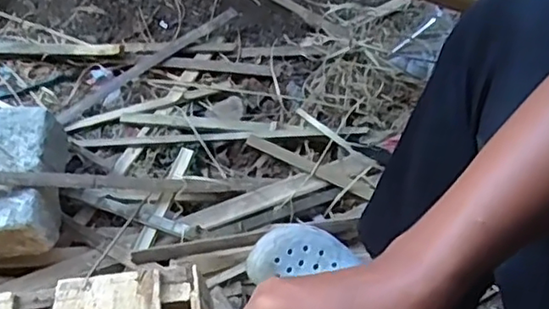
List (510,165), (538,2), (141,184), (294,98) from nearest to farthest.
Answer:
(510,165) < (538,2) < (141,184) < (294,98)

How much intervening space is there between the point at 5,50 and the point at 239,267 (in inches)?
21.74

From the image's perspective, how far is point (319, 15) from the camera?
3.510 ft

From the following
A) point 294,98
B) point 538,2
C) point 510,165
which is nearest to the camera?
point 510,165

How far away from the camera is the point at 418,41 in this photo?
1010 mm

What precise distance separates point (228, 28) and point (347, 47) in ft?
0.72

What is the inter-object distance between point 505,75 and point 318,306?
9.95 inches

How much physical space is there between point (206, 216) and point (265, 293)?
1.708 ft

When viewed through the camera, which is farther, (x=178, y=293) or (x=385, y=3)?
(x=385, y=3)

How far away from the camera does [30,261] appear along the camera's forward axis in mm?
850

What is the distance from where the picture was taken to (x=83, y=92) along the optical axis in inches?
40.00

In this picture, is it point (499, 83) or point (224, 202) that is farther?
point (224, 202)

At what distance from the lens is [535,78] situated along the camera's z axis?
47.5 centimetres

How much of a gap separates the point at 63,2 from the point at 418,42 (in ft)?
2.08

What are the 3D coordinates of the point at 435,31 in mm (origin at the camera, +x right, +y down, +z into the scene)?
(260, -199, 1025)

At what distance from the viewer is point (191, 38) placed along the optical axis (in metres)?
1.06

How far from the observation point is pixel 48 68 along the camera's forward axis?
1.04 metres

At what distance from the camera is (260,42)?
3.489ft

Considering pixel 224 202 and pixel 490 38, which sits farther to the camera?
pixel 224 202

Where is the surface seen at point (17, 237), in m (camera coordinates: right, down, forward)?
(-0.332, 0.107, 0.789)

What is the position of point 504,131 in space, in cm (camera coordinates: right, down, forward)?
(14.1, -1.4, 38.7)

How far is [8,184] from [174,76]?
348 millimetres

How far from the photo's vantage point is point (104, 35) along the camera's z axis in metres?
1.09
